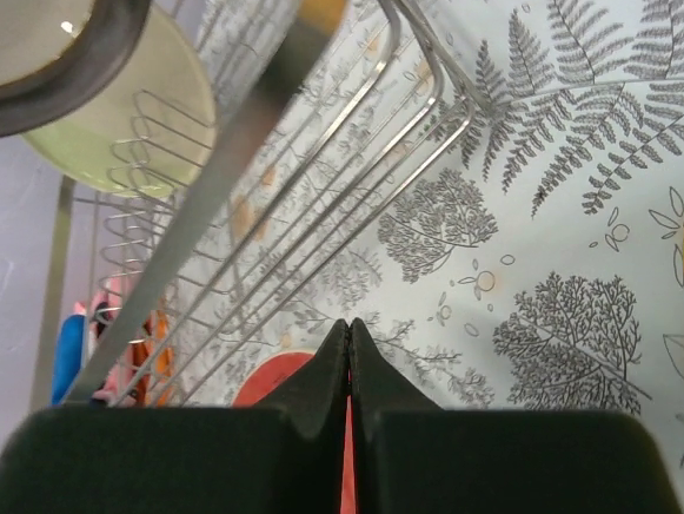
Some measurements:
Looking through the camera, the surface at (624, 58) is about 0.17m away.
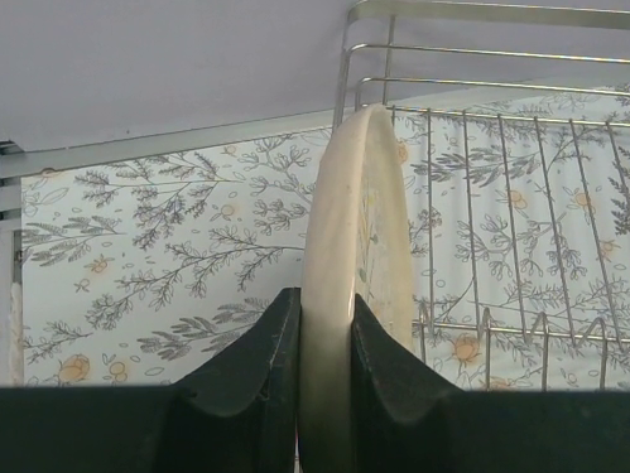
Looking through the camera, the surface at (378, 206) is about 0.21m away.
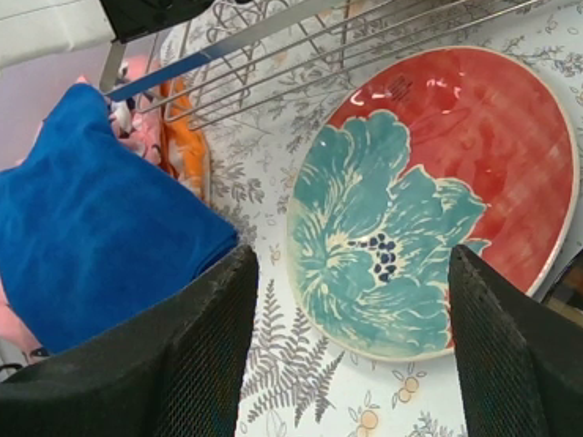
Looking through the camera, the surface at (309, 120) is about 0.53m away.
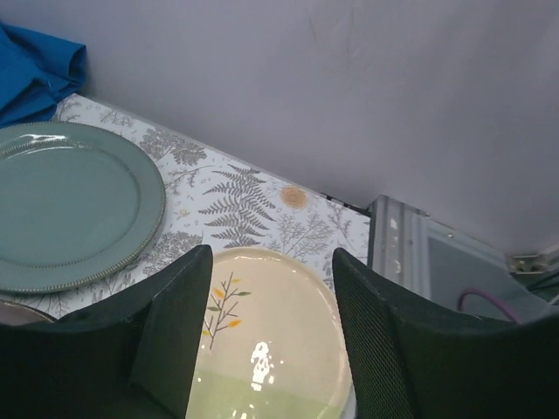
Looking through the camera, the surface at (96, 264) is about 0.33m away.
